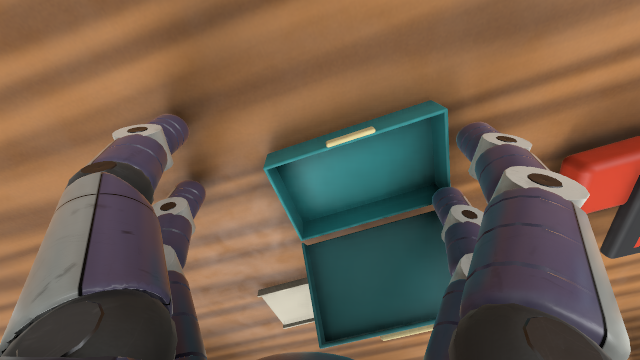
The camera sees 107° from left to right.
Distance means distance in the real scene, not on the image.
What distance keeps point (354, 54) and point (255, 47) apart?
0.07m

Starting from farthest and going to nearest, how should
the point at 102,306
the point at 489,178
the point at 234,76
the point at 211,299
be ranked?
the point at 211,299 → the point at 234,76 → the point at 489,178 → the point at 102,306

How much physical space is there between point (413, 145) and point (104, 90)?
0.26m

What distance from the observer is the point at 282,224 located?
264 mm

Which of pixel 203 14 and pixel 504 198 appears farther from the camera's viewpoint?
pixel 203 14

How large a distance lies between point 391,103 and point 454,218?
0.10 m

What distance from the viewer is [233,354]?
1.350ft

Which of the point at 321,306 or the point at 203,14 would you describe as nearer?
the point at 203,14

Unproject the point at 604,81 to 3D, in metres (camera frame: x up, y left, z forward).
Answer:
(0.083, -0.240, 0.202)

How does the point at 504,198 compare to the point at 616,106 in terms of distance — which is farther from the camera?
the point at 616,106

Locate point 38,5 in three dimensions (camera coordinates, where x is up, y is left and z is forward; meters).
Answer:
(0.113, 0.182, 0.155)

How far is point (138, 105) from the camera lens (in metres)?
0.19

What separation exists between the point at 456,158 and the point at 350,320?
0.18 metres

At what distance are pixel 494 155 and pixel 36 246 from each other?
43.3 centimetres

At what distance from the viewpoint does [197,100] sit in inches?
7.51

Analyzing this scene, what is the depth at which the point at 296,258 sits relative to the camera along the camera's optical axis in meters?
0.29

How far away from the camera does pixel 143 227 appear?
79 millimetres

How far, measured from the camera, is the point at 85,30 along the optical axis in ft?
0.53

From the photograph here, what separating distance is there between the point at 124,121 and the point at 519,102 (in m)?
0.33

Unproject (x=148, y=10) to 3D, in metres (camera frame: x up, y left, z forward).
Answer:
(0.113, 0.114, 0.159)

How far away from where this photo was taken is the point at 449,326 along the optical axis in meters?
0.11

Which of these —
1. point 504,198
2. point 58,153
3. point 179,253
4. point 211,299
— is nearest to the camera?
point 504,198

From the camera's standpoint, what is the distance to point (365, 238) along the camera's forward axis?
0.24 m
